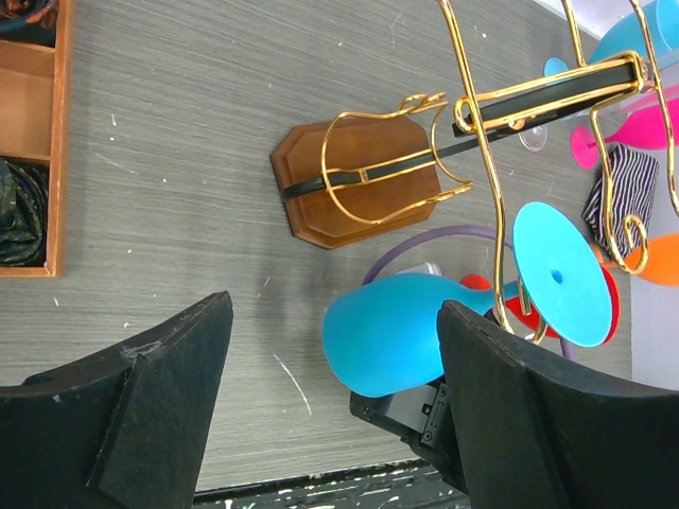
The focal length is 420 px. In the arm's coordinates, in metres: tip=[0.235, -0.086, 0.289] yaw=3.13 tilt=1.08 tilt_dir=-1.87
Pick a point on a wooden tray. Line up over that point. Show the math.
Wooden tray: at (34, 71)
Where the gripper would land: (197, 305)
Error right in the image ≈ -0.141 m
Error up in the image ≈ 0.188 m
Image right, in the arm's axes = (cos(yaw), sin(yaw)) = (cos(3.13), sin(3.13)) = (-1.000, 0.012)
Image up, in the arm's axes = (-sin(yaw), cos(yaw)) = (-0.012, -1.000)
Move = error right × image right + error up × image up = -0.141 × (-1.000, 0.012) + 0.188 × (-0.012, -1.000) = (0.139, -0.190) m
Goal = tip + move = (0.235, -0.086) + (0.139, -0.190) = (0.374, -0.276) m
Length of the move = √(0.139² + (-0.190)²) = 0.235 m
Lined up before the move (within 0.02 m)? 0.235 ≥ 0.02, so no
